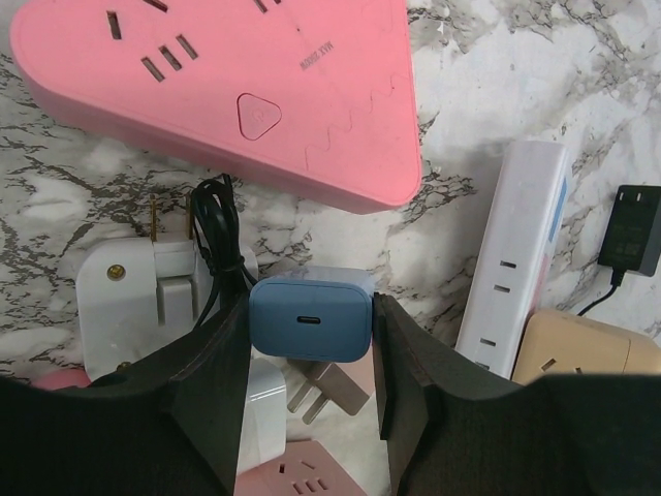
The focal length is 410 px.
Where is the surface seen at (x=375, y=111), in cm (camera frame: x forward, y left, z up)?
(15.1, -1.5, 5.3)

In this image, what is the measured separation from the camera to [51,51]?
105 millimetres

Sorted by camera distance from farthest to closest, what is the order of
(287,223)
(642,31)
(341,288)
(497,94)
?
1. (642,31)
2. (497,94)
3. (287,223)
4. (341,288)

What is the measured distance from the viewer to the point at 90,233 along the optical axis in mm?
147

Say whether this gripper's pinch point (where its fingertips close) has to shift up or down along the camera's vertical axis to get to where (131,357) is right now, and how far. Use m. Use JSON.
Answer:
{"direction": "down", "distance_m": 0.019}

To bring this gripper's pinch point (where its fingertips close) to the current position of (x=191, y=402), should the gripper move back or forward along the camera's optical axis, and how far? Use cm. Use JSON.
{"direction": "back", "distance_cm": 7.1}

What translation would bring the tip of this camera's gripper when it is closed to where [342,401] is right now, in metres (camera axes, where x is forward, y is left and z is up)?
(0.042, -0.011, -0.051)

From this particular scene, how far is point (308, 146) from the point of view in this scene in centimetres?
13.9

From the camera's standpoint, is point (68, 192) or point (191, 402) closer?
point (191, 402)

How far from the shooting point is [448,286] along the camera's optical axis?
0.26 metres

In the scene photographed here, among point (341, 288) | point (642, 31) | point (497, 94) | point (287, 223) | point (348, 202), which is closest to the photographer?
point (341, 288)

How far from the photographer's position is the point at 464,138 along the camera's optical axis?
242 millimetres

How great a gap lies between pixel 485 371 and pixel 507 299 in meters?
0.14

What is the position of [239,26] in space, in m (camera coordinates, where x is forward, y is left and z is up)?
(0.127, 0.030, 0.072)

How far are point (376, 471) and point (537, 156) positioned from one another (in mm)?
206

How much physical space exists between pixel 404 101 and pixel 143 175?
104 millimetres

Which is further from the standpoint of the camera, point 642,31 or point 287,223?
point 642,31

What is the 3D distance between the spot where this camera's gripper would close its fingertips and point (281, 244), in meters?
0.05

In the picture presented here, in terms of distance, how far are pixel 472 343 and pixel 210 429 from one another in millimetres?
164

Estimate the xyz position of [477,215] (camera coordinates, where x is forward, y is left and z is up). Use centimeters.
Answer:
(26.0, -9.3, 2.4)

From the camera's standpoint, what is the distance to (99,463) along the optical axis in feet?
0.18

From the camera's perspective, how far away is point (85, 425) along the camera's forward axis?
0.159 ft

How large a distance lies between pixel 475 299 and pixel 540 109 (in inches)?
6.04

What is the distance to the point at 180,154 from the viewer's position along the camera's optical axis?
0.456 feet

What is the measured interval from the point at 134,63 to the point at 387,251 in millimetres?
150

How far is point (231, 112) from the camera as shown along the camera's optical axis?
0.13 meters

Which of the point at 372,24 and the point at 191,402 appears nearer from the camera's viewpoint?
the point at 191,402
